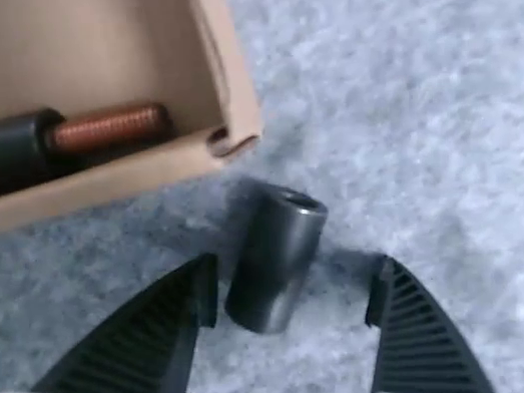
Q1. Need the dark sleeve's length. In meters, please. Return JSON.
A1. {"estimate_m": 0.038}

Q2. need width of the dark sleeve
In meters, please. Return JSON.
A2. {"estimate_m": 0.018}

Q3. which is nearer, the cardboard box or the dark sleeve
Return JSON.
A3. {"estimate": "cardboard box"}

